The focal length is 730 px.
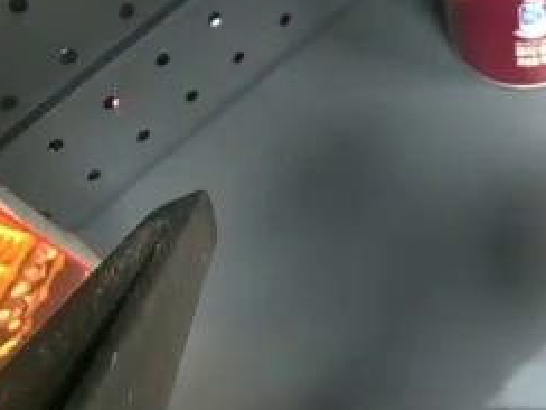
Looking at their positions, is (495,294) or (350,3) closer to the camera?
(495,294)

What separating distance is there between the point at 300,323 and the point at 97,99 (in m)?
0.107

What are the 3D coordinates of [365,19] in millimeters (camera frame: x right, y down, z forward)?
(40, -79, 315)

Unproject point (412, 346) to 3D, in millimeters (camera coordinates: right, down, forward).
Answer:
(48, 49, 249)

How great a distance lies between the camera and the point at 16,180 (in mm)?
286

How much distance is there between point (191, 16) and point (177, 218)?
0.178 meters

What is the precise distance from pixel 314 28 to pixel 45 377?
0.251 meters

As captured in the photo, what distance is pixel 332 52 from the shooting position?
1.030 ft

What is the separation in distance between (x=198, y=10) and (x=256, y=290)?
103mm

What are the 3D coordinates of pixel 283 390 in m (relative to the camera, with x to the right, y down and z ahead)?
(0.004, 0.065, 0.258)

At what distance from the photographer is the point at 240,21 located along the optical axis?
29.6 cm

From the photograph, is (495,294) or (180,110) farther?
(180,110)

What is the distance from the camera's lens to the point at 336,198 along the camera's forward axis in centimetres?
28.4

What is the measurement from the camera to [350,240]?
275 mm

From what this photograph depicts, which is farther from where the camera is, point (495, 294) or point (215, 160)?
point (215, 160)

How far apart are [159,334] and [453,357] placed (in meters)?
0.159

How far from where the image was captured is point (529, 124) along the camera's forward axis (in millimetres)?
270

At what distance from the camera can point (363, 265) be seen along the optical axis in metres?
0.269

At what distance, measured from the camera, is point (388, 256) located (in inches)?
10.49

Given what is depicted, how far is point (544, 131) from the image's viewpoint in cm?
26.7

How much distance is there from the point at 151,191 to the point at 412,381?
0.135 m
